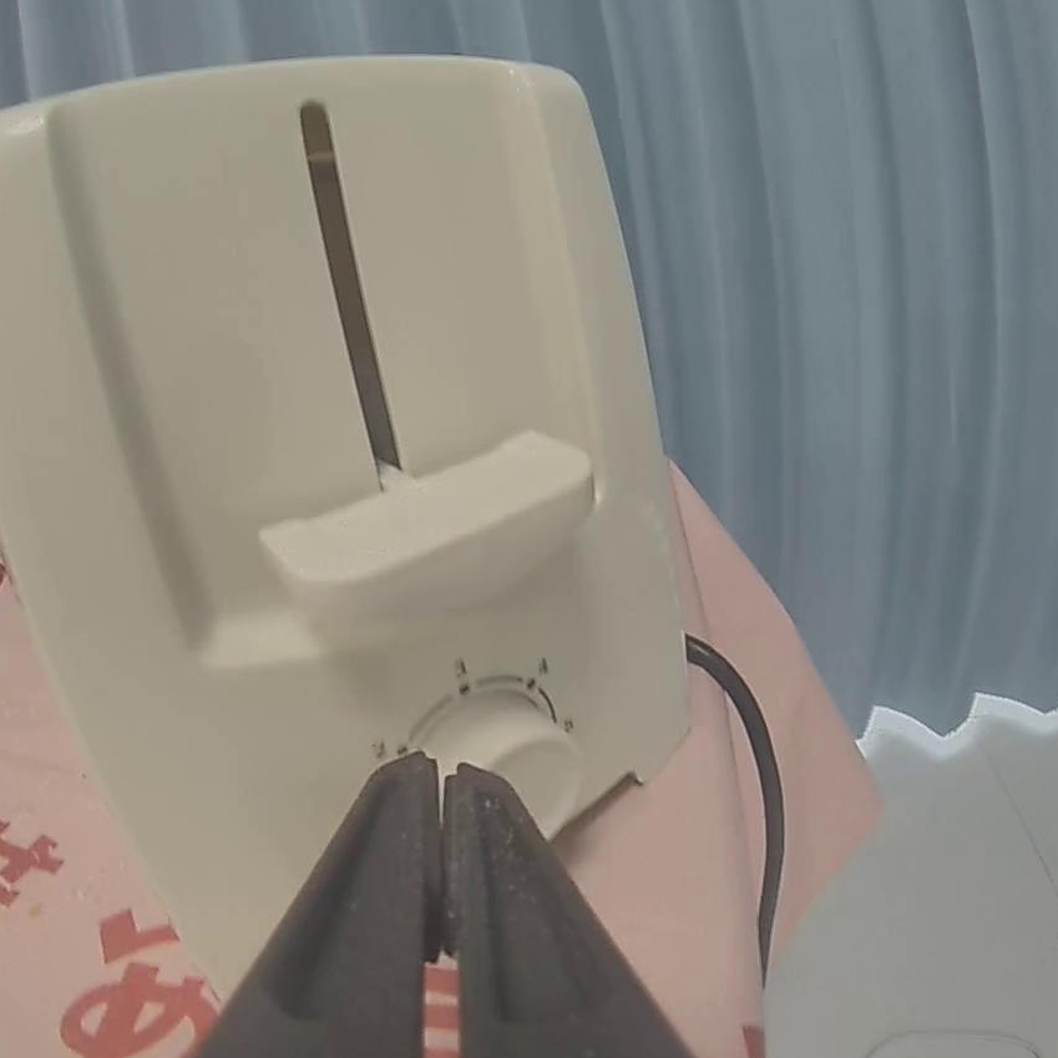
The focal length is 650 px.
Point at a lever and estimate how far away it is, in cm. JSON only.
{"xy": [429, 527], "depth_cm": 8.3}
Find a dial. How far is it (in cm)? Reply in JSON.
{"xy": [489, 727], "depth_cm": 10.1}
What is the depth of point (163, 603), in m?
0.08
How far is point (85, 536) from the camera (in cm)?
7.7
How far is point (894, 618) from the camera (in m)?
0.89
